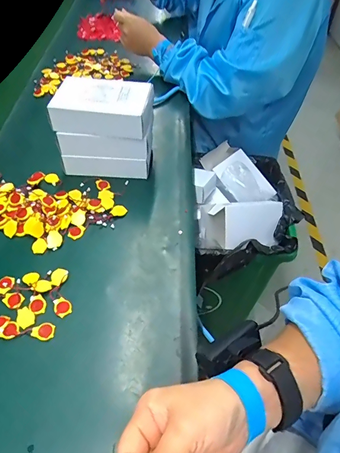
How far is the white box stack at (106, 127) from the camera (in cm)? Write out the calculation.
Edge pixels: (50, 122), (153, 122)
Actual span ≈ 16.5 cm
Span in pixels = 153 − 50 = 103 px
Focal length ≈ 340 px
Depth = focal length × actual span ÷ span in pixels = 340 × 16.5 ÷ 103 = 54.5 cm
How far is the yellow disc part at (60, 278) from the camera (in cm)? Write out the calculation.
Edge pixels: (59, 268), (59, 286)
Actual span ≈ 2.3 cm
Span in pixels = 286 − 268 = 18 px
Depth = focal length × actual span ÷ span in pixels = 340 × 2.3 ÷ 18 = 43.4 cm
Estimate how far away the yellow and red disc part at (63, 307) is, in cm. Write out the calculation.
Edge pixels: (62, 296), (62, 318)
Actual span ≈ 2.6 cm
Span in pixels = 318 − 296 = 22 px
Depth = focal length × actual span ÷ span in pixels = 340 × 2.6 ÷ 22 = 40.2 cm
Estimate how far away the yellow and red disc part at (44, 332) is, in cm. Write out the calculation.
Edge pixels: (30, 332), (54, 332)
Actual span ≈ 2.8 cm
Span in pixels = 54 − 30 = 24 px
Depth = focal length × actual span ÷ span in pixels = 340 × 2.8 ÷ 24 = 39.7 cm
